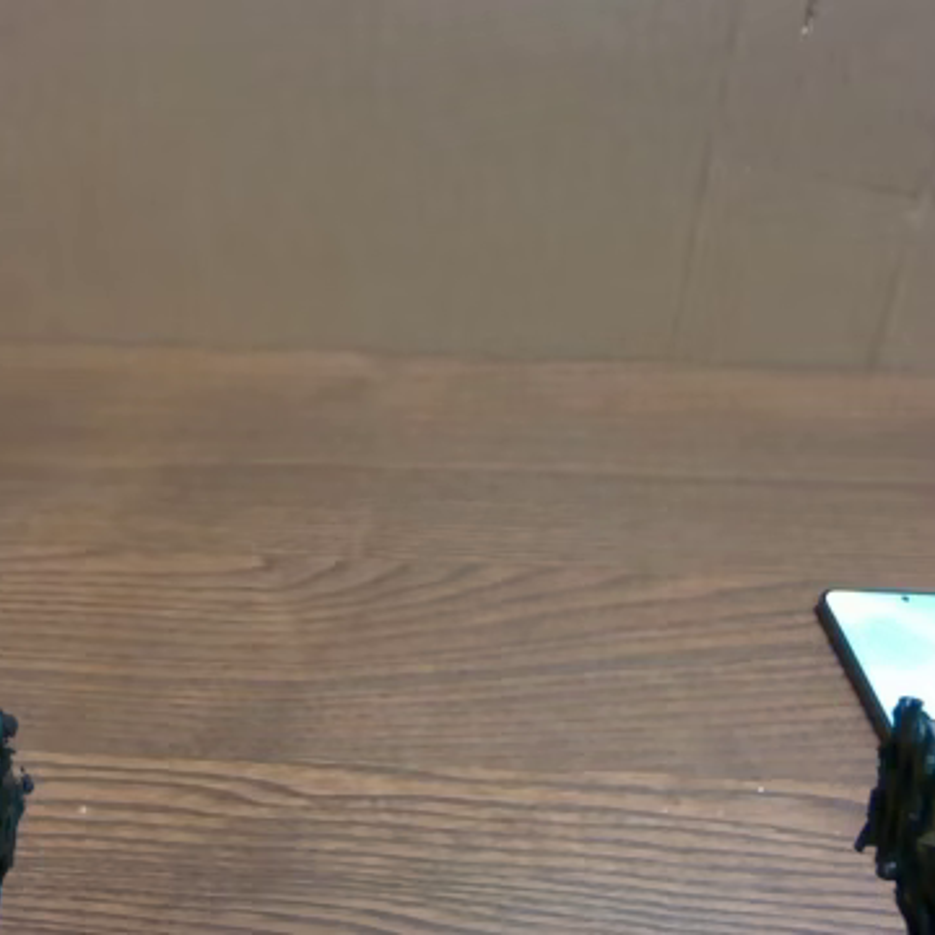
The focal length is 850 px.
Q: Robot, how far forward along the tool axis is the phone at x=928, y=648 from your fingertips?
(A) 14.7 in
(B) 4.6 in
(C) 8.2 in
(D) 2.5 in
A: (C)
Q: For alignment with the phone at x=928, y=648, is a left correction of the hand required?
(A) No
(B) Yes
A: (A)
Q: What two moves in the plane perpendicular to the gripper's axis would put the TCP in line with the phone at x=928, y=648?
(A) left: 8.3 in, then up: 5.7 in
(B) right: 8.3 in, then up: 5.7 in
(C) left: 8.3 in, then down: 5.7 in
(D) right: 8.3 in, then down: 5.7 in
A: (D)
